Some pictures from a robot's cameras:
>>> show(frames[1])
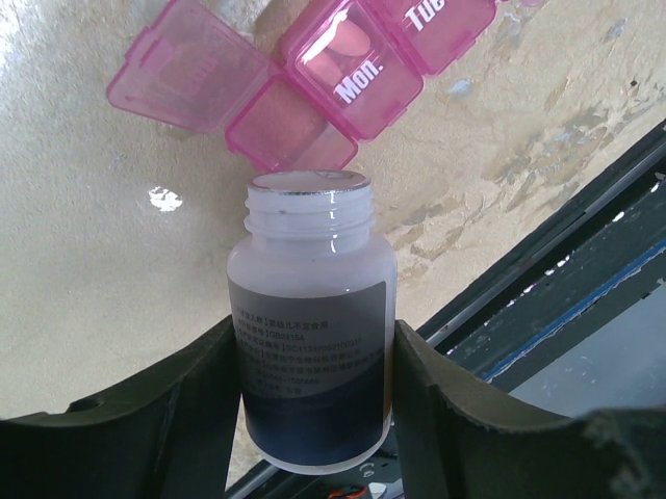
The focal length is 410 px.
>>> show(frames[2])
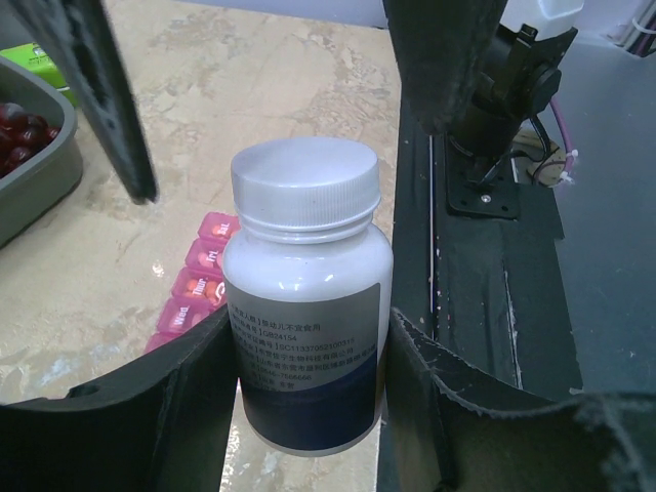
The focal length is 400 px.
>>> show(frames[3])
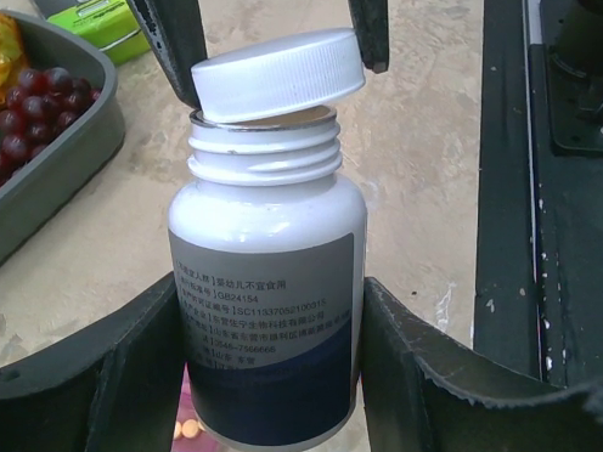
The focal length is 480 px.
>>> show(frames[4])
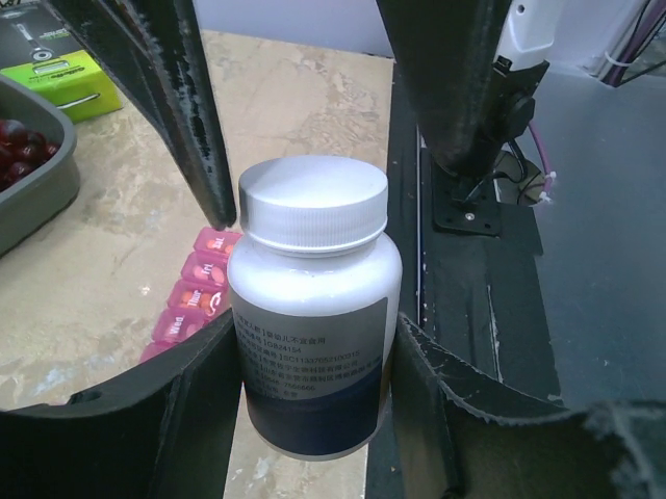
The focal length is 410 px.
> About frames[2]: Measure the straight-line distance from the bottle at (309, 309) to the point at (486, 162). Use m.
0.366
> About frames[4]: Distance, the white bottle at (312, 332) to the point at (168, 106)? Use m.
0.059
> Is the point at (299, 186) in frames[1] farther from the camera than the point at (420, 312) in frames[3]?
No.
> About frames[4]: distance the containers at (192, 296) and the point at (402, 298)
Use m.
0.181
